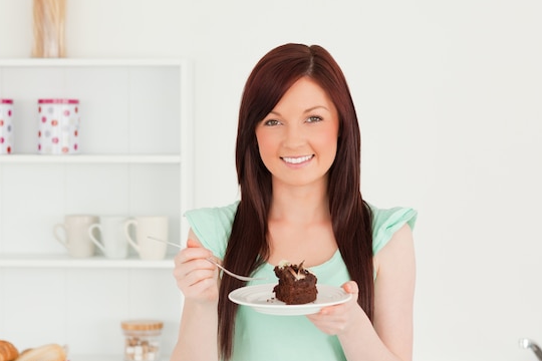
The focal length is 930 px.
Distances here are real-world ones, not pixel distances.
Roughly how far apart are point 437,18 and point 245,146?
4.17 feet

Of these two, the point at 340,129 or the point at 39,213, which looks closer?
the point at 340,129

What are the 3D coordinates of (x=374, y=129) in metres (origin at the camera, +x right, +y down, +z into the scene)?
(0.28, -0.14, 2.50)

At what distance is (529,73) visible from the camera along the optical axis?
2.50 metres

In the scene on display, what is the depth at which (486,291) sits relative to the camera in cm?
251

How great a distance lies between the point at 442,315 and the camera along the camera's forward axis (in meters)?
2.51

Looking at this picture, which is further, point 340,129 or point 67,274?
point 67,274

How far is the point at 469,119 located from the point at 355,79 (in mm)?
326

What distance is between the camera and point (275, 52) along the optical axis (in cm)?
135

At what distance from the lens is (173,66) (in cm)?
248

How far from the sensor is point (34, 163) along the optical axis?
8.34 feet

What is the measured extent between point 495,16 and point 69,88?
1.17 metres

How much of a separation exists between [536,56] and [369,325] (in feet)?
4.81

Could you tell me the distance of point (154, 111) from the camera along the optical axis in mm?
2516

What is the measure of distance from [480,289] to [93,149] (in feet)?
3.67

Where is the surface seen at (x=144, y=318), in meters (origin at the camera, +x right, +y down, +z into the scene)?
(-0.35, 0.38, 2.54)

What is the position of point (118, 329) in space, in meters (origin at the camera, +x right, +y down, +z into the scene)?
(-0.42, 0.41, 2.55)

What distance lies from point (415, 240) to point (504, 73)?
511 millimetres

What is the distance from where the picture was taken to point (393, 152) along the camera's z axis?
2505 mm

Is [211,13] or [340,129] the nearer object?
[340,129]

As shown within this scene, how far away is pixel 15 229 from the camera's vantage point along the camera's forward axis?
8.36 ft
